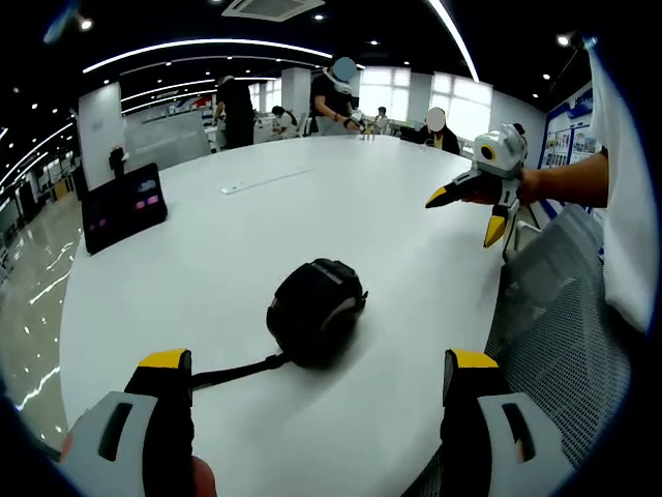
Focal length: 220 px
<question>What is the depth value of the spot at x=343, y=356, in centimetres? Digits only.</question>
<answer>20.0</answer>
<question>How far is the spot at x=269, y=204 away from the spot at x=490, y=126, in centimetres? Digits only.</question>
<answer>576.3</answer>
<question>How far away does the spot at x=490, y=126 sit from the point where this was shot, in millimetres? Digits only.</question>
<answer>3440</answer>
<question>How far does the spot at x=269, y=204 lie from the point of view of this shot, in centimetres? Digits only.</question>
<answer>45.8</answer>
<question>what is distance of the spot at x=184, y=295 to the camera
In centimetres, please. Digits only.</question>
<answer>24.5</answer>
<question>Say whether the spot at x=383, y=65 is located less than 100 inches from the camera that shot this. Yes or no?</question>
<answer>No</answer>
